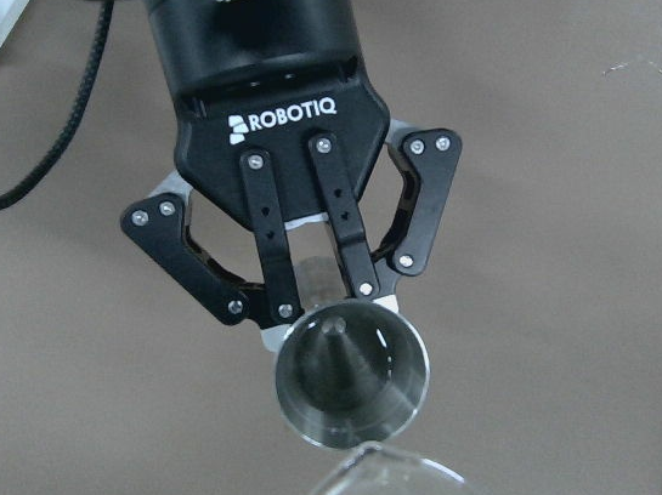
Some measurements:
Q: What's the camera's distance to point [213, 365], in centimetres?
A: 38.1 cm
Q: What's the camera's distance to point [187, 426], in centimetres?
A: 37.2 cm
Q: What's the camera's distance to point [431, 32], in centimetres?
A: 45.3 cm
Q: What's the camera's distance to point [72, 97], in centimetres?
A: 40.6 cm
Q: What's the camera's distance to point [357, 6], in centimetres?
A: 45.0 cm
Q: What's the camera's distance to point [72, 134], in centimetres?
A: 23.6 cm
